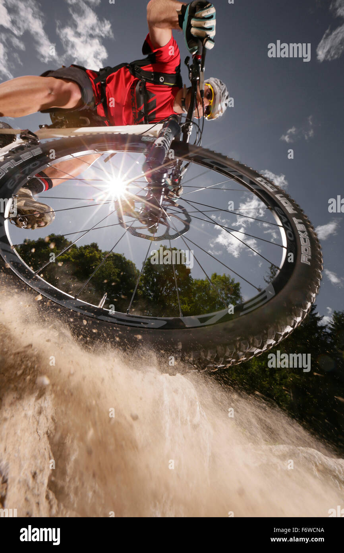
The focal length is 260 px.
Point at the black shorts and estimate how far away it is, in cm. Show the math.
Pixel: (77, 78)
Endpoints: (59, 69), (93, 109)
Size in the image = √((93 - 59)² + (109 - 69)²) = 52 px
Physical size ≈ 23.3 cm
Depth = focal length · physical size / size in the image = 260 · 23.3 / 52 = 116.5 cm
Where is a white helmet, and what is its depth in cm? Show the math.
Pixel: (218, 97)
Endpoints: (217, 78), (219, 116)
Size in the image = √((219 - 217)² + (116 - 78)²) = 38 px
Physical size ≈ 18.9 cm
Depth = focal length · physical size / size in the image = 260 · 18.9 / 38 = 129.3 cm
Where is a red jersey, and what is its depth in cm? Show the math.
Pixel: (128, 84)
Endpoints: (102, 115), (179, 55)
Size in the image = √((179 - 102)² + (115 - 55)²) = 98 px
Physical size ≈ 50.4 cm
Depth = focal length · physical size / size in the image = 260 · 50.4 / 98 = 133.7 cm
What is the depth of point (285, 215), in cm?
94.2
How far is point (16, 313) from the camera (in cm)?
73.4
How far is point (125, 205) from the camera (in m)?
1.191
